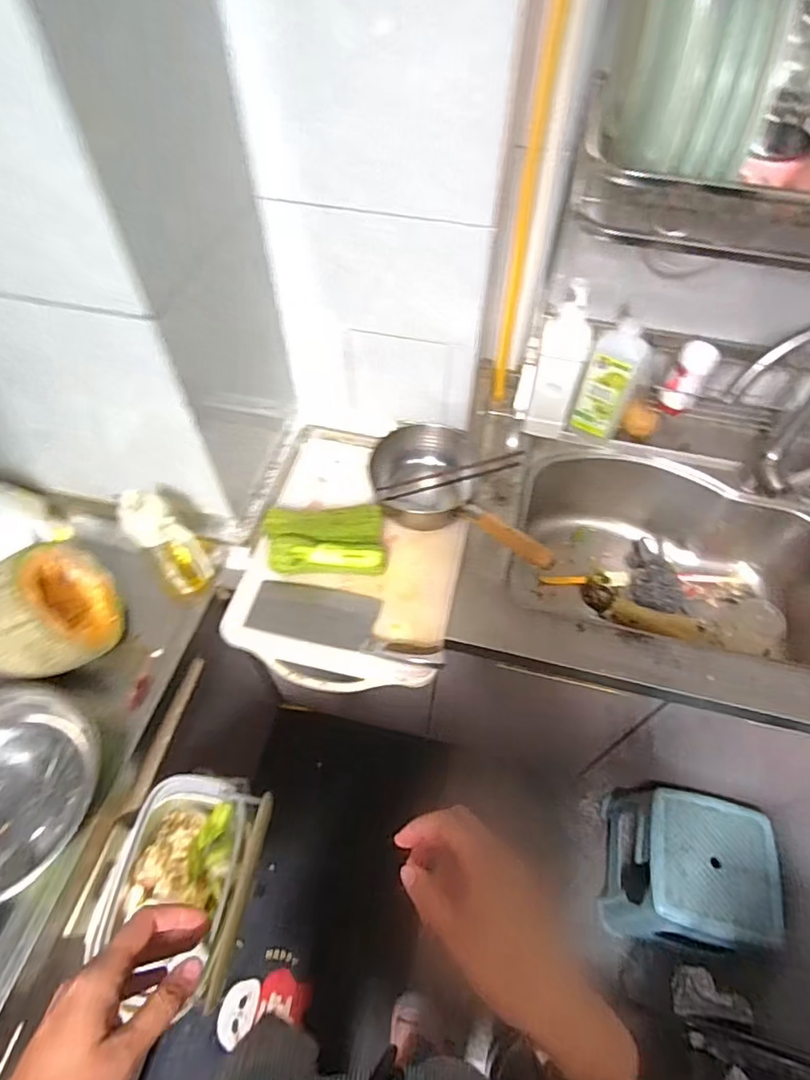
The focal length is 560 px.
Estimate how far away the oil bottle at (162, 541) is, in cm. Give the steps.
Opposite edges: (124, 491), (206, 588)
True span ≈ 18.1 cm
Span in pixels = √((206 − 124)² + (588 − 491)²) = 127 px
Depth = focal length × true span ÷ span in pixels = 560 × 18.1 ÷ 127 = 79.8 cm
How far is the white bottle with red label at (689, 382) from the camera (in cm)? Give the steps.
Opposite edges: (707, 341), (667, 413)
True span ≈ 13.2 cm
Span in pixels = √((707 − 667)² + (413 − 341)²) = 82 px
Depth = focal length × true span ÷ span in pixels = 560 × 13.2 ÷ 82 = 90.1 cm
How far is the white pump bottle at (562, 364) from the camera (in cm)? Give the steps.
Opposite edges: (579, 279), (548, 426)
True span ≈ 25.0 cm
Span in pixels = √((579 − 548)² + (426 − 279)²) = 150 px
Depth = focal length × true span ÷ span in pixels = 560 × 25.0 ÷ 150 = 93.3 cm
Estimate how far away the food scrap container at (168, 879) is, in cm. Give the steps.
Opposite edges: (248, 789), (178, 1016)
True span ≈ 32.3 cm
Span in pixels = √((248 − 178)² + (1016 − 789)²) = 238 px
Depth = focal length × true span ÷ span in pixels = 560 × 32.3 ÷ 238 = 76.0 cm
